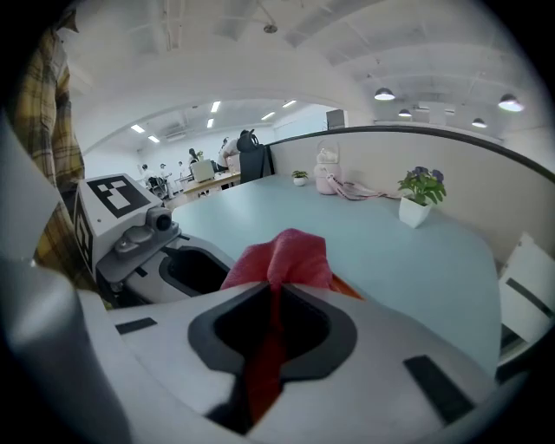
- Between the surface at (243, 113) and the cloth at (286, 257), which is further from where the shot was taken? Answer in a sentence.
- The surface at (243, 113) lies farther out.
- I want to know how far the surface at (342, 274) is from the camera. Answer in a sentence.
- It's roughly 19.8cm from the lens.
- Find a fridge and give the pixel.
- This image doesn't seem to have a fridge in it.
